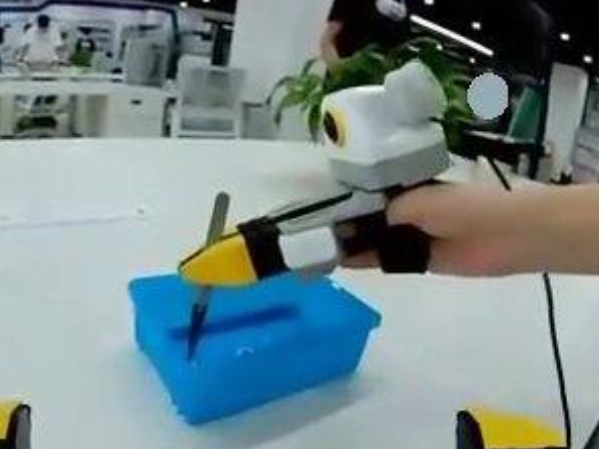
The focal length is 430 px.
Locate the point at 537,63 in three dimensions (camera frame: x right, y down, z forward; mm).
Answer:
(1095, -699, 1617)

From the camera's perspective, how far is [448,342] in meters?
0.40

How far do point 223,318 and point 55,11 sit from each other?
5262 mm

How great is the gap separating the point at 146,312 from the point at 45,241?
0.26 meters

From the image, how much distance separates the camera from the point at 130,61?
303.0cm

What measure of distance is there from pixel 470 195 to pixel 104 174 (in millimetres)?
672

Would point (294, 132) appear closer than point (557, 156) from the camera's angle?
Yes

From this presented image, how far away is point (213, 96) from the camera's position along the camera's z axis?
9.618ft

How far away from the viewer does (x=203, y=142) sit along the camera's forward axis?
1.17 metres

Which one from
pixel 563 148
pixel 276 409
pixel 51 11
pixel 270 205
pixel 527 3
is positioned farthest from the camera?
pixel 563 148

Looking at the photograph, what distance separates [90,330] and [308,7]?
10.385ft

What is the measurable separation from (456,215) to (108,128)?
2662mm

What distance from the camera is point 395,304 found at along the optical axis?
1.517 feet

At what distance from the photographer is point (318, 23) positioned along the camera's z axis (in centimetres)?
302.6

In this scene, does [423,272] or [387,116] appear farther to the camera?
[423,272]

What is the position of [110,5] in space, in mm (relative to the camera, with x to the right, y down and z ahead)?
(-2210, -2640, 4253)

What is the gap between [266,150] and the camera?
117.4 cm

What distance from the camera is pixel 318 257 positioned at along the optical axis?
0.801 feet

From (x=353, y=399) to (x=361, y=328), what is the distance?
5.5cm

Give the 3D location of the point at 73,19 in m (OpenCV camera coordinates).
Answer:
(-2.630, -2.452, 4.126)

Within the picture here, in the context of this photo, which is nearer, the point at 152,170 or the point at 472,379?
the point at 472,379

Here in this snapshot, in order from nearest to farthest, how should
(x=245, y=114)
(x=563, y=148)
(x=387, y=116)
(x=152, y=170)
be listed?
(x=387, y=116)
(x=152, y=170)
(x=245, y=114)
(x=563, y=148)

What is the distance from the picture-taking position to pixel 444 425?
0.29 metres
